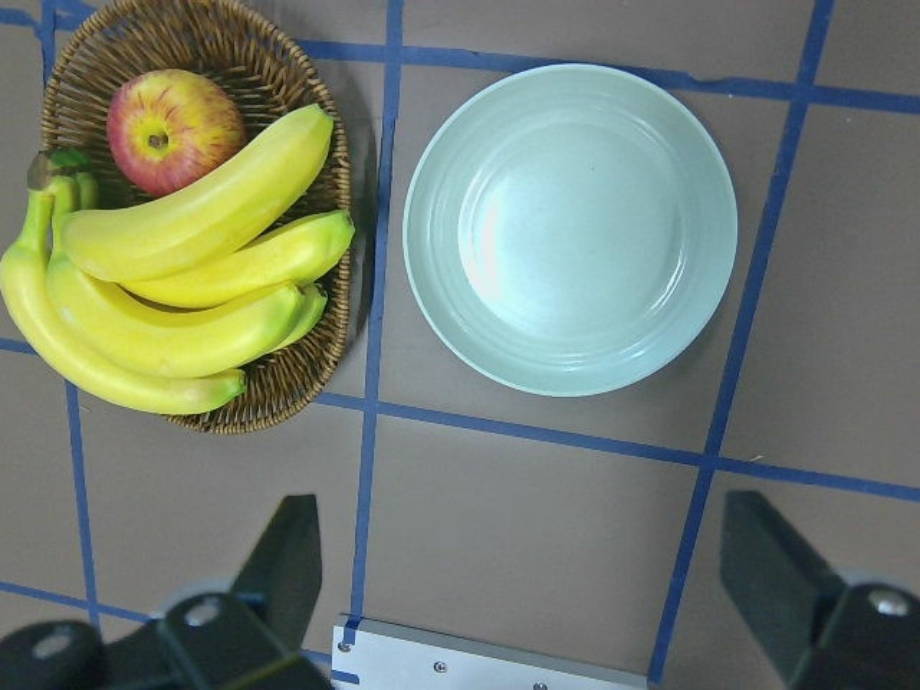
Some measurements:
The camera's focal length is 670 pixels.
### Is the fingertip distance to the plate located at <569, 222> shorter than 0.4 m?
yes

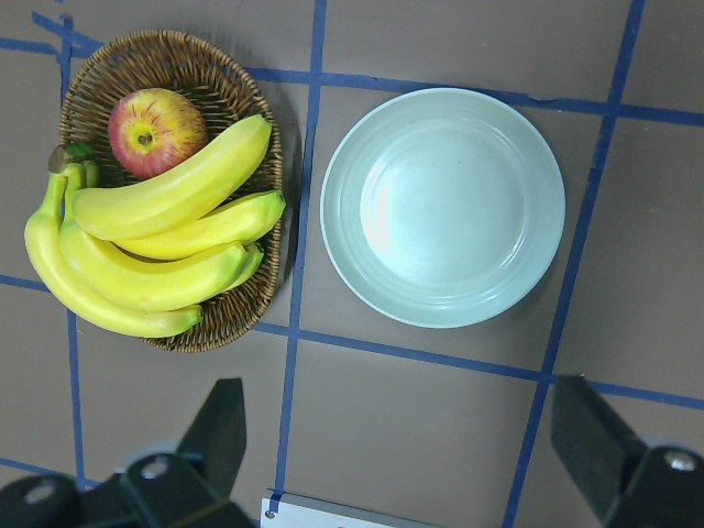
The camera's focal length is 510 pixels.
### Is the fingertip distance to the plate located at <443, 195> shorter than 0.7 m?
yes

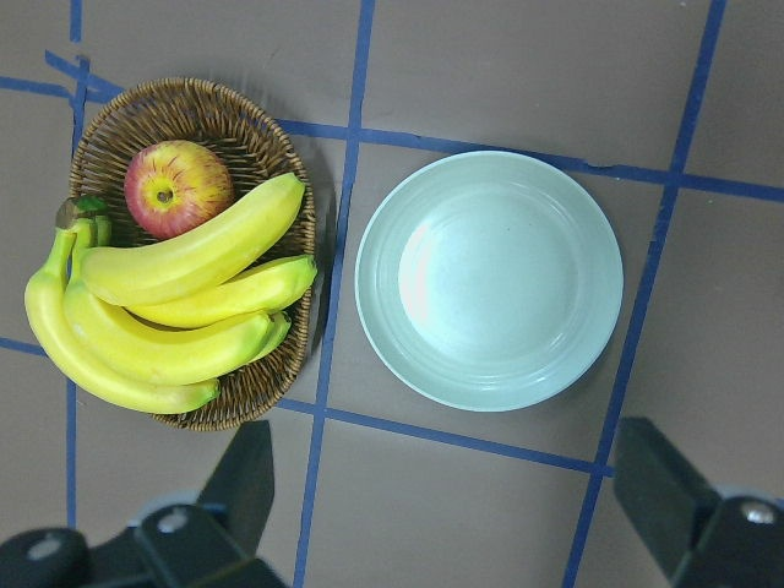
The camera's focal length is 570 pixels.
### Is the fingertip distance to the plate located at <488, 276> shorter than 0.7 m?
yes

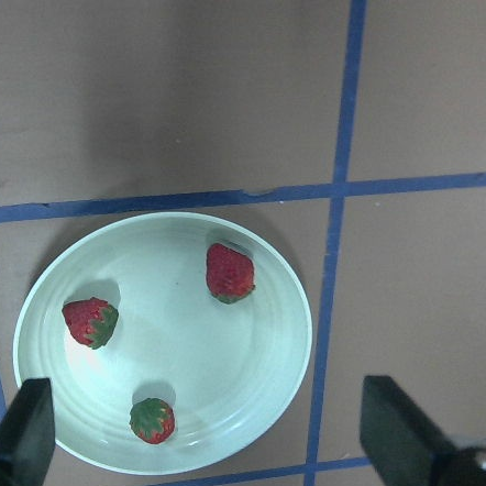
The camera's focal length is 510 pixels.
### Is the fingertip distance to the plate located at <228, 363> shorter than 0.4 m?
yes

